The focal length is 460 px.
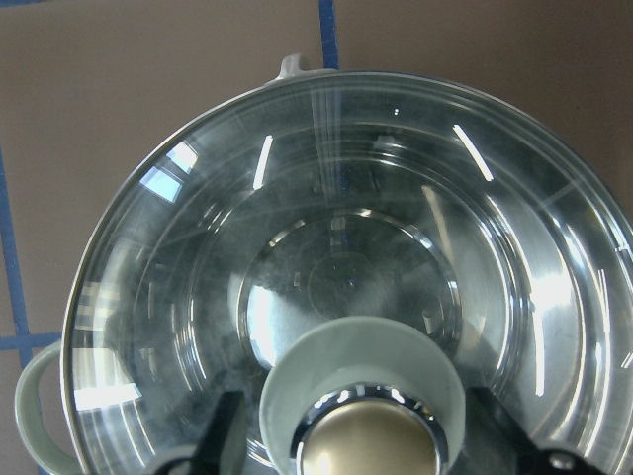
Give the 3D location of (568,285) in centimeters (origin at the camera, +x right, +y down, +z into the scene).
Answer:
(10.9, 2.3, 20.2)

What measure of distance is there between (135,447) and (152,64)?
237mm

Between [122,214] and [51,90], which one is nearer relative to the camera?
[122,214]

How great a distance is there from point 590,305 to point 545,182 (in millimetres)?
58

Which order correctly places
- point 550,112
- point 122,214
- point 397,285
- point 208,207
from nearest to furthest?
point 122,214 → point 208,207 → point 397,285 → point 550,112

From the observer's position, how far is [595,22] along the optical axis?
29.6 cm

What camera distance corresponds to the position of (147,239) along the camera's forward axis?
19.9 centimetres

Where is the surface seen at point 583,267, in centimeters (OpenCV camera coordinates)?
(11.0, 1.4, 19.2)

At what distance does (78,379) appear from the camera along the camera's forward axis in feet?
0.62

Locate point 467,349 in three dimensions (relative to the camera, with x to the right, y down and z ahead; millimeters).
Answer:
(84, 67, 265)

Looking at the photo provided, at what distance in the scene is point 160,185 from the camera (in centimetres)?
19.1

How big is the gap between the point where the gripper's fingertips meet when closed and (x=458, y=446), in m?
0.04

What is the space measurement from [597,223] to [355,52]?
191 millimetres

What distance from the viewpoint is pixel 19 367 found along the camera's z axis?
1.089 feet

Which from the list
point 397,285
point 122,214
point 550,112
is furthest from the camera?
point 550,112

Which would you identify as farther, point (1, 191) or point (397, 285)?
point (1, 191)

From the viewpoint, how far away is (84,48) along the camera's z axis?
0.31m

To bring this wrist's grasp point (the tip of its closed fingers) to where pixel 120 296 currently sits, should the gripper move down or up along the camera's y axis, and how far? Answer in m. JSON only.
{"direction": "up", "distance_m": 0.033}

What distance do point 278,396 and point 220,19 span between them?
0.26m

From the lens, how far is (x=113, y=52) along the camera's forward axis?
0.31 meters

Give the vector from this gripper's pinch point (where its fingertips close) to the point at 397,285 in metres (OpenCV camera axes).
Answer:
(0.035, -0.029, 0.119)

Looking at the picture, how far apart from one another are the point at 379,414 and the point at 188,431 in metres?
0.14

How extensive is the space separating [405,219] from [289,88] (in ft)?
0.38

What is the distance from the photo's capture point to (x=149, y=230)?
0.649 feet

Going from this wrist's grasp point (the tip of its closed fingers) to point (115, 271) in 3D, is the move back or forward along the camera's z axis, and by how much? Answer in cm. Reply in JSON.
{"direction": "forward", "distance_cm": 3.3}

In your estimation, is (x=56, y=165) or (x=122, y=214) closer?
(x=122, y=214)

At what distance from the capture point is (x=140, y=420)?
0.676 feet
